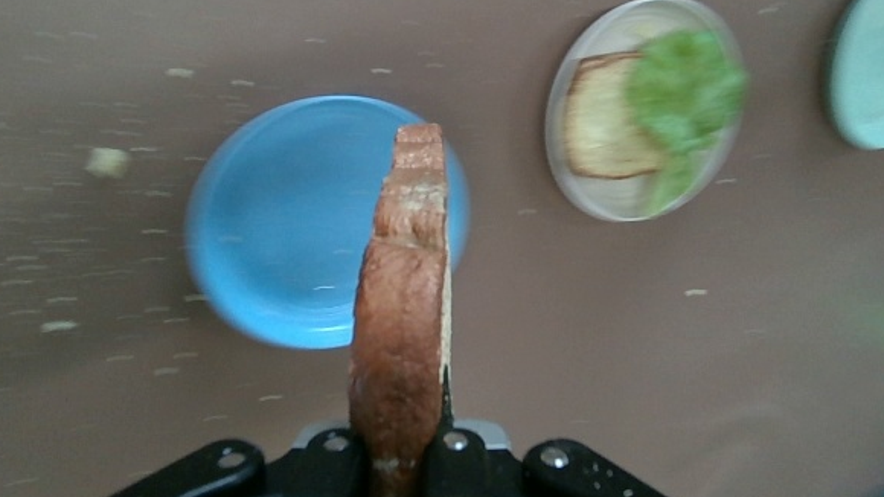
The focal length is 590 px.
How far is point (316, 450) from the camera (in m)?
0.114
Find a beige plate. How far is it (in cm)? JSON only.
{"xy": [619, 200], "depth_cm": 54.6}
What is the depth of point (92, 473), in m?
0.443
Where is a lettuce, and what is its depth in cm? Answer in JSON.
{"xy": [688, 90], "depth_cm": 52.2}
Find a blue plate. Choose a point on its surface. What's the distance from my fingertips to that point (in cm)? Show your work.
Where the fingertips would meet: pixel (410, 396), depth ≈ 16.4 cm
Blue plate: pixel (284, 197), depth ≈ 43.2 cm
Forward = object depth - fingertip depth = 43.2 - 16.4 = 26.8 cm
Right of the fingertips ≈ -10.9 cm
Down from the fingertips ≈ -4.4 cm
Straight-line distance = sqrt(forward^2 + right^2 + down^2) = sqrt(26.8^2 + (-10.9)^2 + (-4.4)^2) = 29.3 cm
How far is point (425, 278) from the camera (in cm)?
11.8
